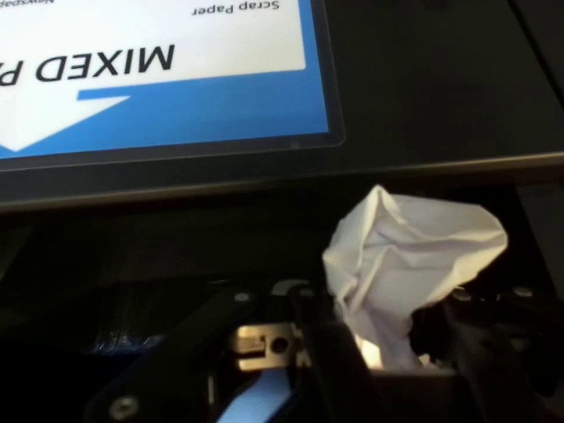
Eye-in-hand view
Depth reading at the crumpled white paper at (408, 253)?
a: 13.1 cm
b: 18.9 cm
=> a
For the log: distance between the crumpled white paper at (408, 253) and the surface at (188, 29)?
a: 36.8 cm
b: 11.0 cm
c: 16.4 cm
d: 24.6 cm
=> c
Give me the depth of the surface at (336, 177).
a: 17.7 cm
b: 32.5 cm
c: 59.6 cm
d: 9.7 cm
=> a
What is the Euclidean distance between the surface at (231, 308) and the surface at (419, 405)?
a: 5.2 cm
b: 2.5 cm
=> a
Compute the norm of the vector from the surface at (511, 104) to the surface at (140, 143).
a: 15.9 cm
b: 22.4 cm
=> a
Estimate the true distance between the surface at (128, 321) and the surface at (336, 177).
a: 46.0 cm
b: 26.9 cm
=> a
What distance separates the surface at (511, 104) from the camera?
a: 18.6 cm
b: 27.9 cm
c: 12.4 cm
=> a
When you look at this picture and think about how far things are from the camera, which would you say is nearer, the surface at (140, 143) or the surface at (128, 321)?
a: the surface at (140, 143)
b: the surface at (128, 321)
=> a
